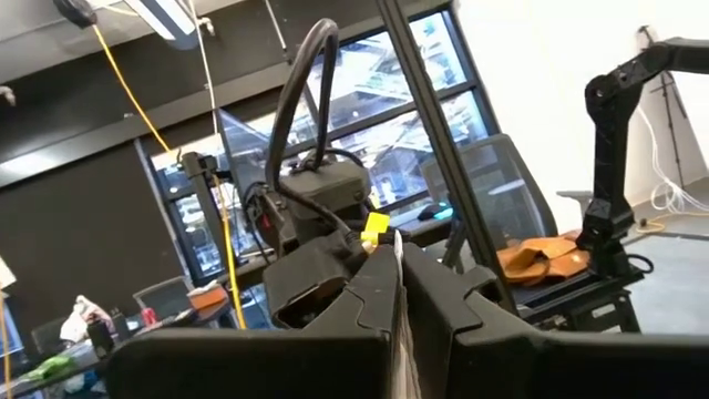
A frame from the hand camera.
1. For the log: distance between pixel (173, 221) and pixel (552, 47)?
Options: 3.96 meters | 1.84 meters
3.96 meters
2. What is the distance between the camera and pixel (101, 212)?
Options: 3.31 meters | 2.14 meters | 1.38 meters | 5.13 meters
3.31 meters
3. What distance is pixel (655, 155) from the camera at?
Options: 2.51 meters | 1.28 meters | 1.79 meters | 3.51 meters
3.51 meters
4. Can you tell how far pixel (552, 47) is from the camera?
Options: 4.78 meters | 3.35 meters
3.35 meters
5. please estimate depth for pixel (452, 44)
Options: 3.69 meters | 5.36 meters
3.69 meters
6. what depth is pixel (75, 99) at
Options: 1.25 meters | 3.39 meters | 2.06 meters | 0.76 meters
3.39 meters
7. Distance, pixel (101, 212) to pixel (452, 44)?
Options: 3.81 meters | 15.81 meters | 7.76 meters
3.81 meters
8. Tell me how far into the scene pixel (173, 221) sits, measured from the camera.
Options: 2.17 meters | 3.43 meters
3.43 meters
